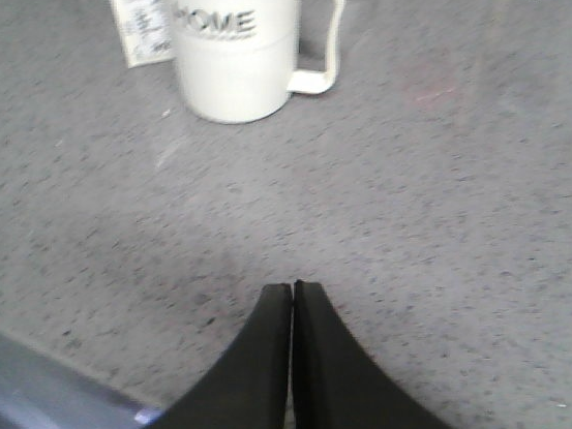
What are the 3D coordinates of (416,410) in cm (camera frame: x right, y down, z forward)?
(1.7, 2.6, 6.8)

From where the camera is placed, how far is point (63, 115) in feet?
1.095

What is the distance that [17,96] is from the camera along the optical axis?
1.131ft

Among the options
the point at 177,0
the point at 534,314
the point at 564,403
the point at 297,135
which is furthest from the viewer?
the point at 297,135

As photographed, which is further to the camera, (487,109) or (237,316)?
(487,109)

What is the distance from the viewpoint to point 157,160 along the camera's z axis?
0.309m

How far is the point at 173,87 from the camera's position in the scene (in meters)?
0.352

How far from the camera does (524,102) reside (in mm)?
342

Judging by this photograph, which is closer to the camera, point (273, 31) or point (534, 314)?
point (534, 314)

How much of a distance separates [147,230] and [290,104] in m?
0.130

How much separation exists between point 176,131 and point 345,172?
11.1 centimetres

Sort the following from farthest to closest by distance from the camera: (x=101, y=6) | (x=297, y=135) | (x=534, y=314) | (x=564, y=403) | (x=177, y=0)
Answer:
1. (x=101, y=6)
2. (x=297, y=135)
3. (x=177, y=0)
4. (x=534, y=314)
5. (x=564, y=403)

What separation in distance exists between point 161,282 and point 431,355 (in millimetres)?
133

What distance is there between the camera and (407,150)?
31.4 cm

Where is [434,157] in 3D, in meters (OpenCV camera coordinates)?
(0.091, -0.035, 0.310)

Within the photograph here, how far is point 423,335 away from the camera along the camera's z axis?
23.8 cm

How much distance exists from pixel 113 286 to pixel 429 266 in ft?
0.522

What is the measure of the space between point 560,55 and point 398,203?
0.198 metres

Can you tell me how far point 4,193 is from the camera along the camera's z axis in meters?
0.293

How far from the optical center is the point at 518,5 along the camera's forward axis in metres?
0.415

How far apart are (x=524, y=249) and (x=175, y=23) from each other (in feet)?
0.736

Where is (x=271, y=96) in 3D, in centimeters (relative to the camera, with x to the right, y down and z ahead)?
(-0.9, -7.5, 32.2)

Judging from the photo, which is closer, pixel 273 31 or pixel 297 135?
pixel 273 31
